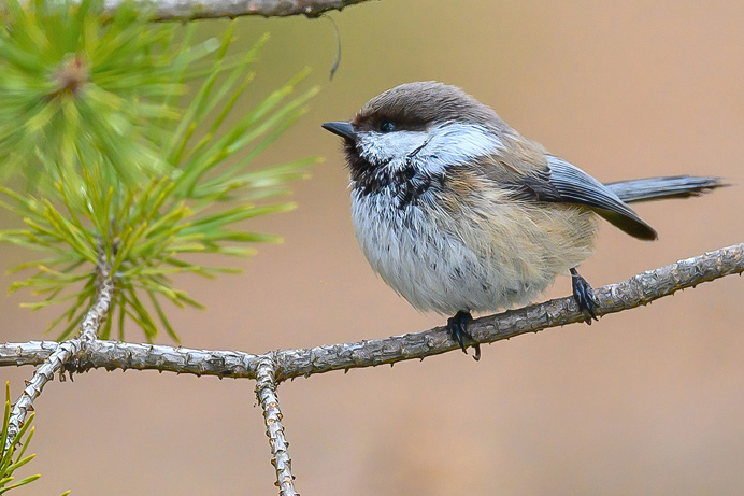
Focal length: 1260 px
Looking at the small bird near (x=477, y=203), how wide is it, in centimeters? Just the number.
6.9
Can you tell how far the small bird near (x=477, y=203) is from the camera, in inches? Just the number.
14.7
